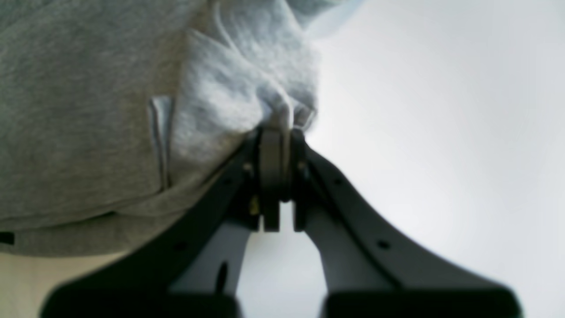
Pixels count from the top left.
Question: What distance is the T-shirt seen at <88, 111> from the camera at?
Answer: approximately 12.6 cm

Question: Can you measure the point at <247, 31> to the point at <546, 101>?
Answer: approximately 18.9 cm

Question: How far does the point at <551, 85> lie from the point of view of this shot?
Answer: approximately 15.0 cm

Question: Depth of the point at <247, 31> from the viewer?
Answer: approximately 12.1 cm

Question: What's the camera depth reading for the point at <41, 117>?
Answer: approximately 12.5 cm

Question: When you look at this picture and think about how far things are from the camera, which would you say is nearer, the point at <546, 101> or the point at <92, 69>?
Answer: the point at <92, 69>

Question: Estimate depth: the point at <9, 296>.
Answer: approximately 13.9 cm

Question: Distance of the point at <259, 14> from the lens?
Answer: approximately 12.1 cm

